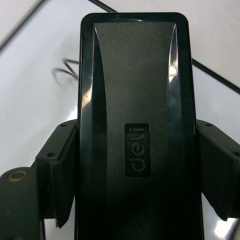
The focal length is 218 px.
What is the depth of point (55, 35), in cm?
12.8
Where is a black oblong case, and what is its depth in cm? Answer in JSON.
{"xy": [136, 124], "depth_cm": 8.0}
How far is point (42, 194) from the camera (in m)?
0.063
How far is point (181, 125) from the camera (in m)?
0.080
